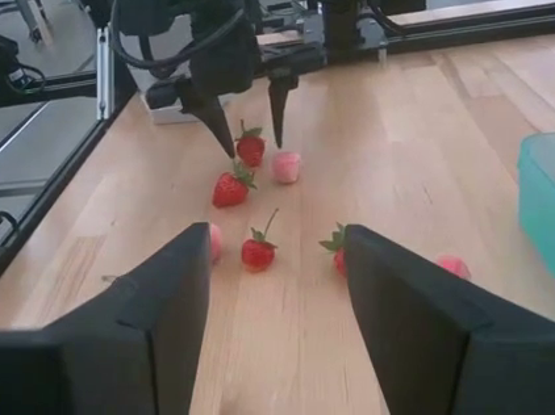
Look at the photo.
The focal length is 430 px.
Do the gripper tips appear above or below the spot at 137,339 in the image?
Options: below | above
above
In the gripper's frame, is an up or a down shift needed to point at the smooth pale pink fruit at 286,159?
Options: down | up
down
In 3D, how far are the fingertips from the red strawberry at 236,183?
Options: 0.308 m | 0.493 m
0.308 m
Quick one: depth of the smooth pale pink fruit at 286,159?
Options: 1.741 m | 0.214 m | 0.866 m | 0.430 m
0.430 m
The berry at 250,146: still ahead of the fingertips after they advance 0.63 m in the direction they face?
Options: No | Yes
No
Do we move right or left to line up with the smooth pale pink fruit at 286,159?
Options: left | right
right
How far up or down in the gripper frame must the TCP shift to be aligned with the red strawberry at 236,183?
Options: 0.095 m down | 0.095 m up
0.095 m down
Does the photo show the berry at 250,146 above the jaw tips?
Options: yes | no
yes
